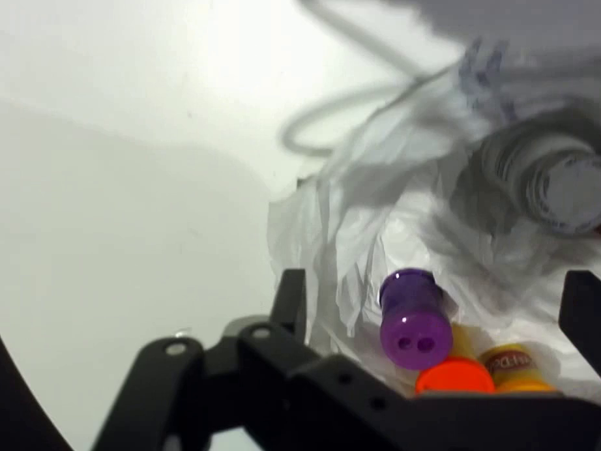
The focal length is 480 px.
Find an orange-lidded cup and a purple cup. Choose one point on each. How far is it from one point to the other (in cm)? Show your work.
Orange-lidded cup: pixel (455, 375), depth ≈ 30.7 cm
Purple cup: pixel (414, 335), depth ≈ 29.5 cm
Offset across the image ≈ 4.0 cm
Depth offset = 30.7 − 29.5 = 1.2 cm
Straight-line distance = √(offset across the image² + depth offset²) = √(4.0² + 1.2²) = 4.2 cm
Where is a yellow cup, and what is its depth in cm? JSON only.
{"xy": [509, 364], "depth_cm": 33.7}
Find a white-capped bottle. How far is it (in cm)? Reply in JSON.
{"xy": [575, 192], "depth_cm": 22.8}
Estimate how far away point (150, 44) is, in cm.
29.3
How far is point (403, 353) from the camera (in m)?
0.300
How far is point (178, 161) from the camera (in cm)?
32.0
